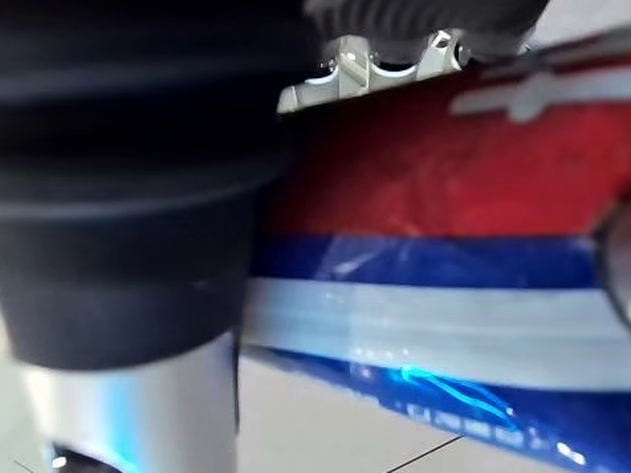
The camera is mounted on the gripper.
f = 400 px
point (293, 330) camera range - 61 mm
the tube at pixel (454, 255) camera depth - 51 mm
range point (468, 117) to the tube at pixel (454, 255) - 25 mm
